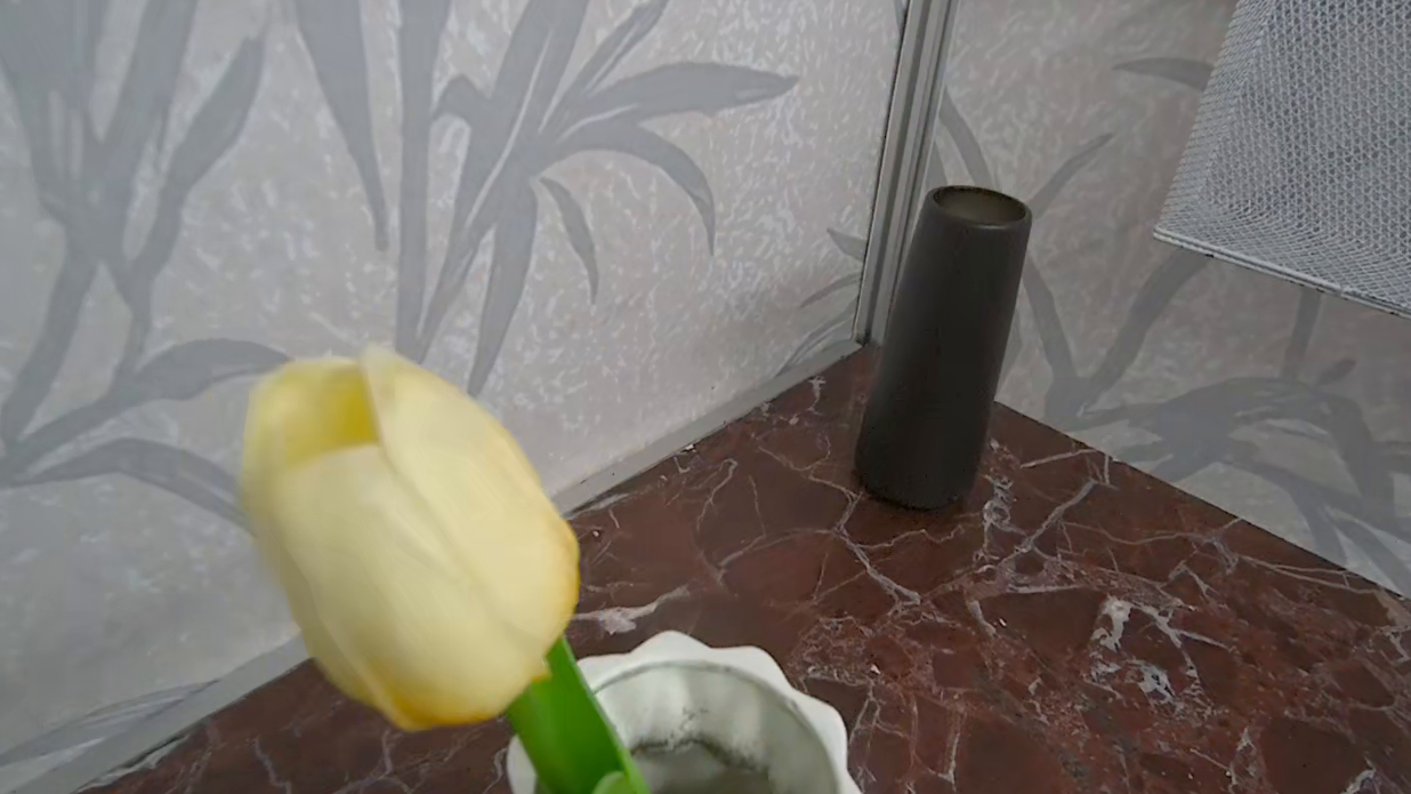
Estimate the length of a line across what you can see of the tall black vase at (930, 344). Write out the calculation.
Actual size ≈ 8.2 cm
Edge pixels: (885, 334), (1002, 360)
Size in pixels = √((1002 - 885)² + (360 - 334)²) = 120 px
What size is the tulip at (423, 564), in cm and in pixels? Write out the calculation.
Actual size ≈ 4.5 cm
Edge pixels: (300, 362), (509, 705)
Size in pixels = √((509 - 300)² + (705 - 362)²) = 402 px
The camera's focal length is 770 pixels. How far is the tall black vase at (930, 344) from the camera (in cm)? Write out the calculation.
Distance = focal length × actual size / size in pixels = 770 × 8.2 / 120 = 52.6 cm
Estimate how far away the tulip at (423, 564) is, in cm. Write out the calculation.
Distance = focal length × actual size / size in pixels = 770 × 4.5 / 402 = 8.6 cm
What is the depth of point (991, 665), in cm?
48.9
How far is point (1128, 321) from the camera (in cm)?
68.4
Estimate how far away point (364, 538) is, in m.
0.080
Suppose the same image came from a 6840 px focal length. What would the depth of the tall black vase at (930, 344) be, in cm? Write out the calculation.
Distance = focal length × actual size / size in pixels = 6840 × 8.2 / 120 = 467.4 cm
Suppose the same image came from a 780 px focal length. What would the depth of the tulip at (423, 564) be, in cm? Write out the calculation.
Distance = focal length × actual size / size in pixels = 780 × 4.5 / 402 = 8.7 cm
